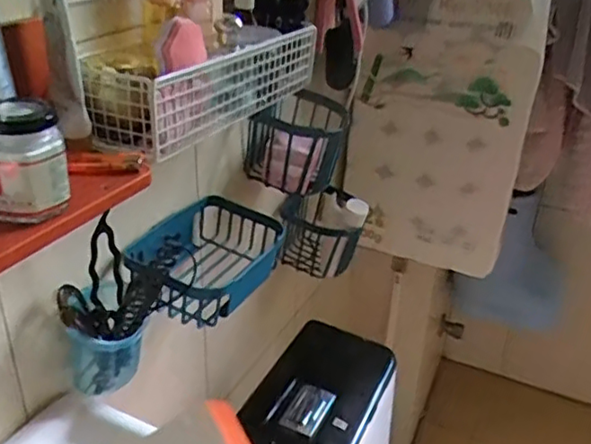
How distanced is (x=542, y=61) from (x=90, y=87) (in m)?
0.777

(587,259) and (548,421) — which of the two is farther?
(548,421)

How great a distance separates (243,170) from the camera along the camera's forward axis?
85.8 cm

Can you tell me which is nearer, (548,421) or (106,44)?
(106,44)

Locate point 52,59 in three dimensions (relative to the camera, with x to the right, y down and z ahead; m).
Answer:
(-0.187, -0.125, 0.488)

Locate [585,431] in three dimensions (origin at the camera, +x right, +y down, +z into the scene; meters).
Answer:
(0.760, 0.550, 1.659)

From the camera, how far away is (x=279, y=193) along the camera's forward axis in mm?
866

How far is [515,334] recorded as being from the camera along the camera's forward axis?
1.622 metres

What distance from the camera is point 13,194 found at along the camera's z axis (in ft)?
1.293

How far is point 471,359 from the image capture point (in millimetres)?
1795

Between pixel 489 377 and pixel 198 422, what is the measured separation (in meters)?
1.476

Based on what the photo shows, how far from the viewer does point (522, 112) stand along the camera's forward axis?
1.044m

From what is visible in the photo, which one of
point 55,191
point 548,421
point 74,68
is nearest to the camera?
point 55,191

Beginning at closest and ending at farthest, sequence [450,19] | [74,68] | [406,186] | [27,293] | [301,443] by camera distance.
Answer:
[74,68] < [27,293] < [301,443] < [450,19] < [406,186]

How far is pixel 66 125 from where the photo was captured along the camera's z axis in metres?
0.481

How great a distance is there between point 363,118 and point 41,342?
719 millimetres

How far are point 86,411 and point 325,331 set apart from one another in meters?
0.434

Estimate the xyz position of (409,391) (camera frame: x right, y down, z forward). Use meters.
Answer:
(0.310, 0.462, 1.725)

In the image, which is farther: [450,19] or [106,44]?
[450,19]

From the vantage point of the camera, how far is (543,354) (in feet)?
5.452

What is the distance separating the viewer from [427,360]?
1.734 meters

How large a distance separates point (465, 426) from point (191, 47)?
1.467 metres

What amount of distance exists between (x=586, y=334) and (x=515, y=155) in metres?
0.717
